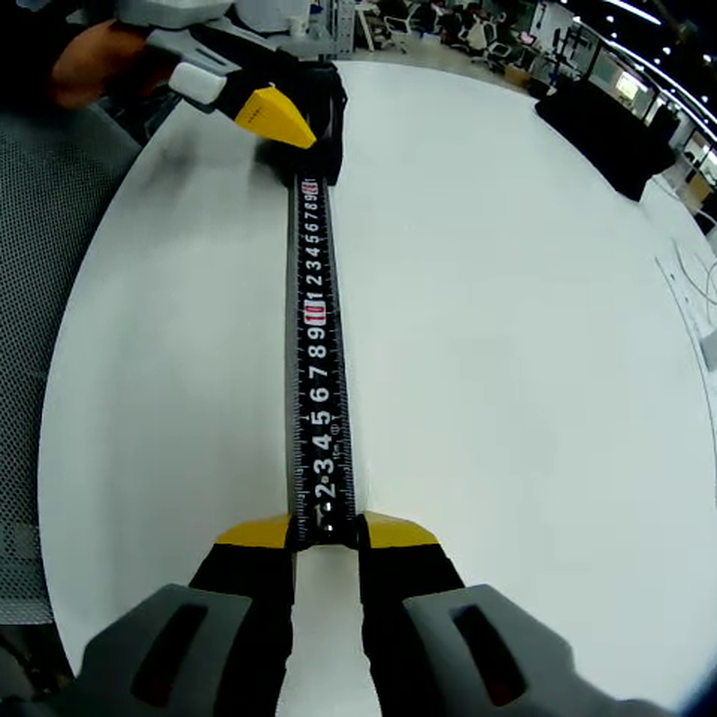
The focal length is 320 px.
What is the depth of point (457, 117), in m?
0.258
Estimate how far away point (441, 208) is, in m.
0.190
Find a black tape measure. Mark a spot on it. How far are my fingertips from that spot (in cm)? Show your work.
Where the fingertips would meet: pixel (327, 511), depth ≈ 12.5 cm
Black tape measure: pixel (323, 477), depth ≈ 11.8 cm
Forward = object depth - fingertip depth = 11.8 - 12.5 = -0.7 cm
Right of the fingertips ≈ -0.2 cm
Down from the fingertips ≈ -1.9 cm
Straight-line distance = √(forward² + right² + down²) = √((-0.7)² + (-0.2)² + (-1.9)²) = 2.0 cm
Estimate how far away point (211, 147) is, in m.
0.232
